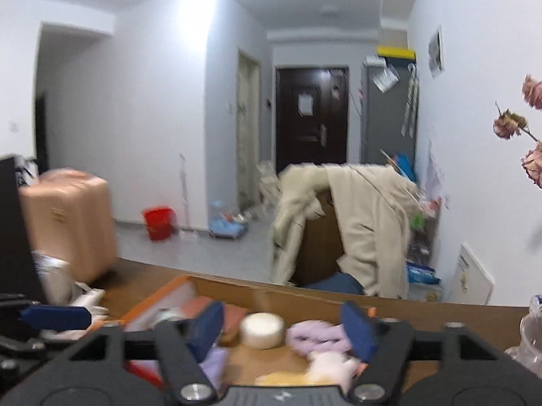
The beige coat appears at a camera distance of 99.1 cm.
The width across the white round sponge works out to 6.7 cm.
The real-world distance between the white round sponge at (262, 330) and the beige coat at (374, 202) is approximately 71.3 cm.
